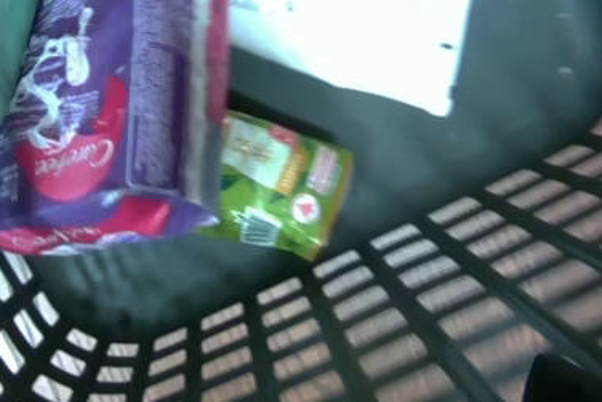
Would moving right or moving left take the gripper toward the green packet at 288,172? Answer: Right.
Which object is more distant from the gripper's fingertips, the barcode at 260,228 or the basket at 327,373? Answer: The barcode.
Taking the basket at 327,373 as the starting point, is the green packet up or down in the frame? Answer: Up.
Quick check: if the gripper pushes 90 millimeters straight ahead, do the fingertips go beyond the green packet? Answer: No.
